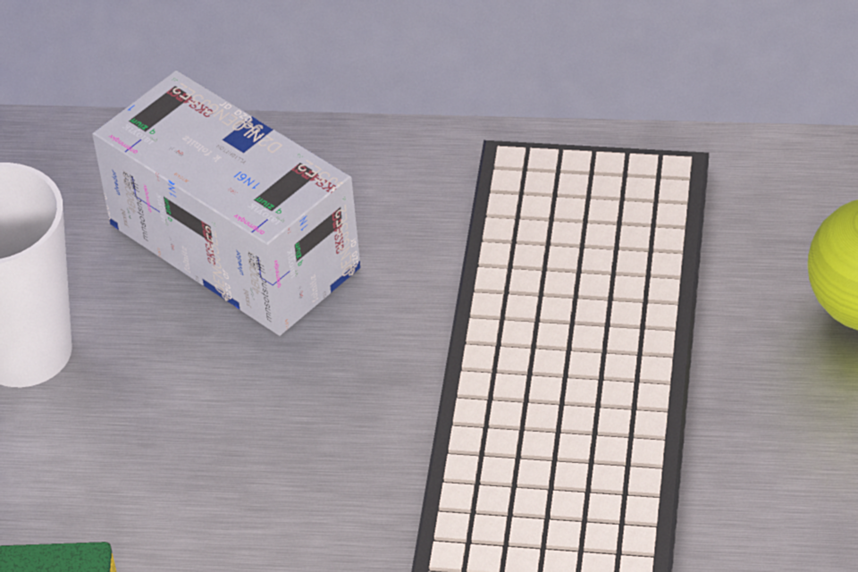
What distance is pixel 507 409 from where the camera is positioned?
1456mm

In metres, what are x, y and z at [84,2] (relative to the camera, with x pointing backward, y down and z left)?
(-2.957, -0.303, 0.368)

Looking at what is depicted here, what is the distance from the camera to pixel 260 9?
9.628 ft

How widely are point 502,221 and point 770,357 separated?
0.561 ft

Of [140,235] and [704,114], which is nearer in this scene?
[140,235]

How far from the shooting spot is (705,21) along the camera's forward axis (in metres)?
2.89

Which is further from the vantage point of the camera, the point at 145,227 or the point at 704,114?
the point at 704,114

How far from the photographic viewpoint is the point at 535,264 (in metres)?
1.52

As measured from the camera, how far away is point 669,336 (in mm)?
1485

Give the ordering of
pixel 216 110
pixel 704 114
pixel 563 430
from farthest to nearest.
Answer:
pixel 704 114 > pixel 216 110 > pixel 563 430

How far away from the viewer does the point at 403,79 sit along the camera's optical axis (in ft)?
9.35

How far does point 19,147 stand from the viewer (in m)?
1.63

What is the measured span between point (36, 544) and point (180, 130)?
26.4 centimetres

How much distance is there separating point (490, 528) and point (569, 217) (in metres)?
0.22

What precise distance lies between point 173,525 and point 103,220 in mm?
229

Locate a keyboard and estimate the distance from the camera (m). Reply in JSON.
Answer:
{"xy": [567, 364], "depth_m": 1.479}

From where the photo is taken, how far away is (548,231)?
1547 millimetres

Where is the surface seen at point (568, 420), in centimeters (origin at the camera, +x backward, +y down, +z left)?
(-144.9, 7.0, -7.3)
